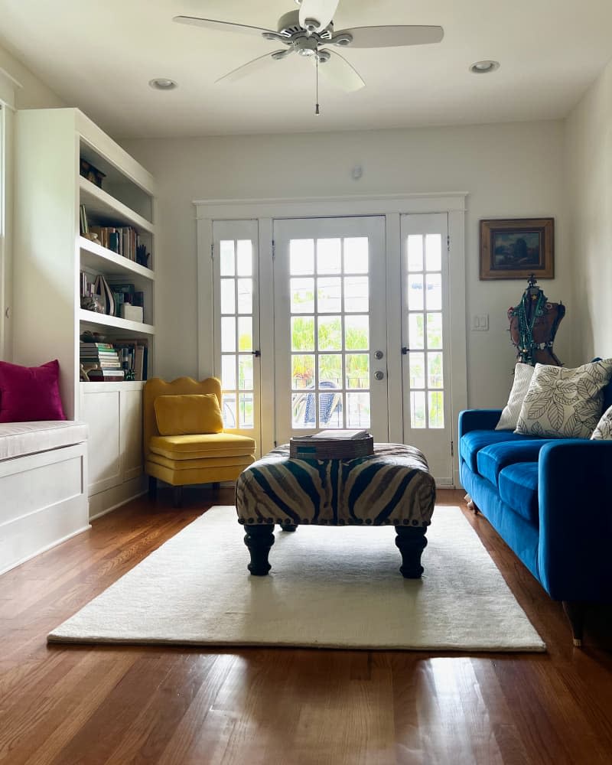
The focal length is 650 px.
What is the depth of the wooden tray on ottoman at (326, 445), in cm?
269.7
